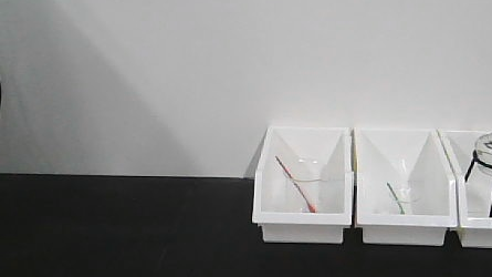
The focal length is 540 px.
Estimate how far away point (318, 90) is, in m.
0.998
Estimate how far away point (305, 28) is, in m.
0.953
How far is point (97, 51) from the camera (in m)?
0.990
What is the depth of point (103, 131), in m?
1.048
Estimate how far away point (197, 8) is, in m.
0.945
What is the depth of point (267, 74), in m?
0.989
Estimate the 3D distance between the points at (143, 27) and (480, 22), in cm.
59.3
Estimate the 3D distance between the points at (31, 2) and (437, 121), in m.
0.751
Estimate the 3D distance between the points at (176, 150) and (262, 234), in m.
0.286
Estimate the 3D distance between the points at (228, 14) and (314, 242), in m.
0.417
